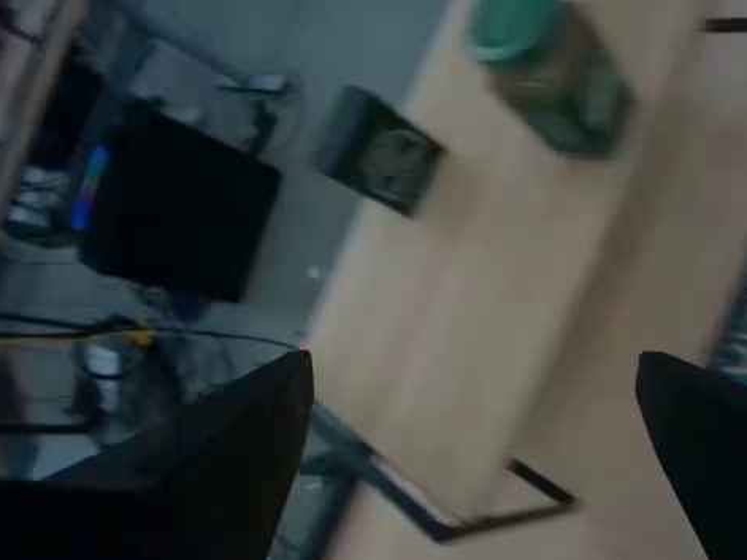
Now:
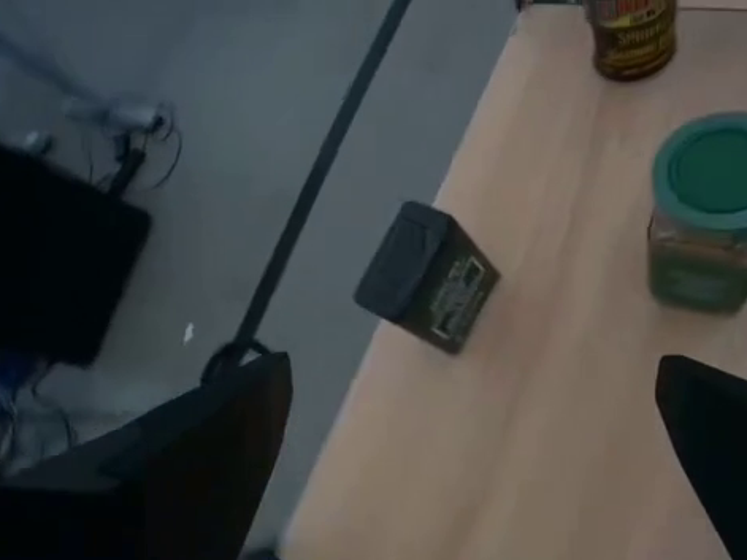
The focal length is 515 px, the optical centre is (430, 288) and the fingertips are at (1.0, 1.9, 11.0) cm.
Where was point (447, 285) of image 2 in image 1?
[376, 150]
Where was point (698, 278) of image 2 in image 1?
[542, 116]
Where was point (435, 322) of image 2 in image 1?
[372, 182]
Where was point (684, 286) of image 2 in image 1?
[546, 128]
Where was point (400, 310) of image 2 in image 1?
[334, 167]
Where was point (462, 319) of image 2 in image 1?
[408, 184]
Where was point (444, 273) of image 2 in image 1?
[368, 139]
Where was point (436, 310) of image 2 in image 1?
[371, 171]
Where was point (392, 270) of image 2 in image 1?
[332, 137]
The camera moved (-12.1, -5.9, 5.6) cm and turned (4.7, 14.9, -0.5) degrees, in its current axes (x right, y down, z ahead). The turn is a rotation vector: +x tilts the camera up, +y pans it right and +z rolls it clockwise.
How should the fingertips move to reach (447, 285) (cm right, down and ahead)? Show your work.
Same point in image 1: (376, 150)
Lens distortion: small
Corrected for the turn = (376, 150) rotated by (-4.7, -14.9, 0.5) degrees = (237, 186)
Shift in x = 237 - 447 = -210 px
Pixels from centre = 237 - 430 = -193 px
Depth = (focal length · move right - pixels from centre · move ahead) / shift = (515 · (-12.1) - (-193) · 5.6) / (-210) = (-6231.5 - (-1080.8)) / (-210) = -5150.7 / (-210) = 24.5 cm
Right of the camera = (x - centre x) · depth / focal length = (447 - 430) · 24.5 / 515 = 0.8 cm
Down from the camera = (y - centre y) · depth / focal length = (285 - 288) · 24.5 / 515 = -0.1 cm
From the fingertips = (right, down, depth) - fingertips = (0.8, -0.1, 24.5) - (1.0, 1.9, 11.0) = (-0.2, -2.0, 13.5) cm
If I closed now, would that point be between the fingertips? no
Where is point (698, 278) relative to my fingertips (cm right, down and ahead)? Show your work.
Same point in image 1: (542, 116)
Lens distortion: small
Corrected for the turn = (542, 116) rotated by (-4.7, -14.9, 0.5) degrees = (407, 166)
Shift in x = 407 - 698 = -291 px
Pixels from centre = 407 - 430 = -23 px
Depth = (focal length · move right - pixels from centre · move ahead) / shift = (515 · (-12.1) - (-23) · 5.6) / (-291) = (-6231.5 - (-128.8)) / (-291) = -6102.7 / (-291) = 21.0 cm
Right of the camera = (x - centre x) · depth / focal length = (698 - 430) · 21.0 / 515 = 10.9 cm
Down from the camera = (y - centre y) · depth / focal length = (278 - 288) · 21.0 / 515 = -0.4 cm
From the fingertips = (right, down, depth) - fingertips = (10.9, -0.4, 21.0) - (1.0, 1.9, 11.0) = (9.9, -2.3, 10.0) cm
If I closed now, would that point be between the fingertips? no
